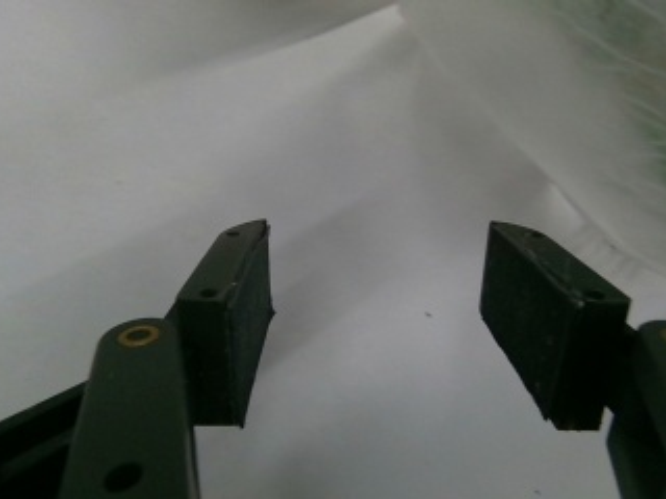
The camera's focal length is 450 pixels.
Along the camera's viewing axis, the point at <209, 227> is 14 cm out.
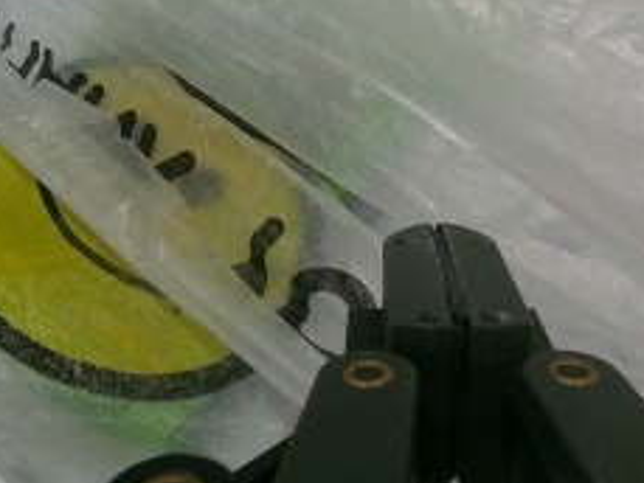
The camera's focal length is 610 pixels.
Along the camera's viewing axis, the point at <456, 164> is 16 cm out.
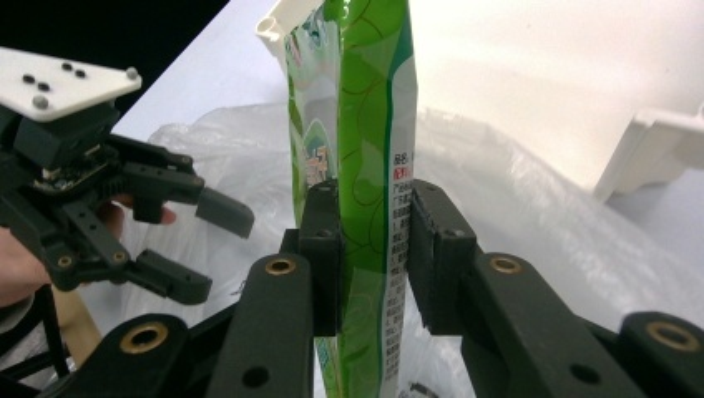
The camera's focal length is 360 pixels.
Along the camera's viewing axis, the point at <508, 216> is 22 cm out.
